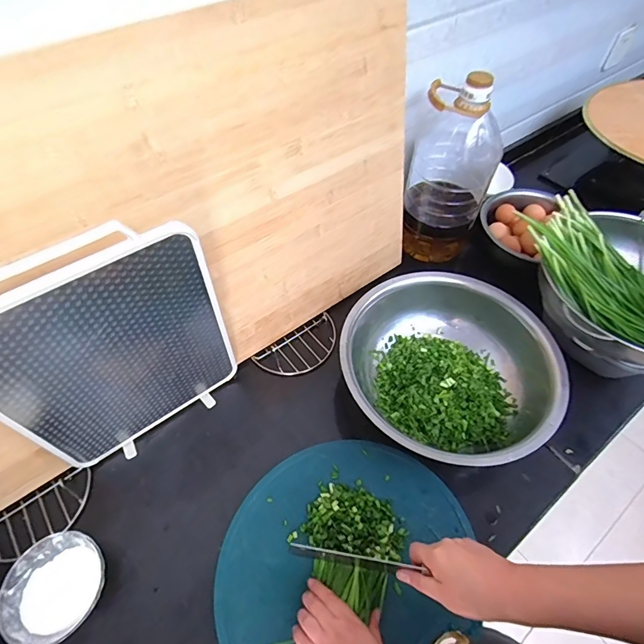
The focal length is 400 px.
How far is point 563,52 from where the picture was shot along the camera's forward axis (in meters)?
1.04

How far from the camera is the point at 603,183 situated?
1071 mm

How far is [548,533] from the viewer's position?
1.31 m

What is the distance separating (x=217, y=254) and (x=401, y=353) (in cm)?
37.7

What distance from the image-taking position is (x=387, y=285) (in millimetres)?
728

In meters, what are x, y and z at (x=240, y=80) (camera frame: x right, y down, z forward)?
(-0.101, -0.297, 0.487)

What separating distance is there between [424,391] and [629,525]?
1199 millimetres

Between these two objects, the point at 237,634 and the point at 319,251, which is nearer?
the point at 237,634

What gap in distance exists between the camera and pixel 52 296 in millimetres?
394

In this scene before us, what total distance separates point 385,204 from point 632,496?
137.6 centimetres

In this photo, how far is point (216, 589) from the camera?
0.53 m

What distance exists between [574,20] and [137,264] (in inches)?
45.63

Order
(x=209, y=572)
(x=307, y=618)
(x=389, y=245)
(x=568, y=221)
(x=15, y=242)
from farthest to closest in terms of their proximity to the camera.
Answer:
(x=389, y=245) > (x=568, y=221) > (x=209, y=572) > (x=307, y=618) > (x=15, y=242)

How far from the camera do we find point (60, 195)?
1.393 ft

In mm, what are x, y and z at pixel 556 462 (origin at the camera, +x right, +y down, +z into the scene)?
(374, 224, 651)

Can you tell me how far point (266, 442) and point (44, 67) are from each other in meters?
0.56

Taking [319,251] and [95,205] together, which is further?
[319,251]

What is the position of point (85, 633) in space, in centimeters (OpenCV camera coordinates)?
(-31.0, 40.8, 51.4)

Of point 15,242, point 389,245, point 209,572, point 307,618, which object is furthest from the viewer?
point 389,245

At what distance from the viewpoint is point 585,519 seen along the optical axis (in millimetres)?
1344

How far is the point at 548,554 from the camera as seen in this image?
1263mm

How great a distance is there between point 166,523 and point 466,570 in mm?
420
